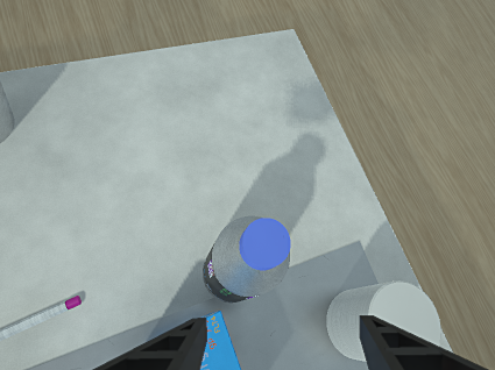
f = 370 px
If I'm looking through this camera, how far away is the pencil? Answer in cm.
roughly 29.5cm
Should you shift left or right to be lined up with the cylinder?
right
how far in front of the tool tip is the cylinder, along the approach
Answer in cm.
roughly 15.2cm
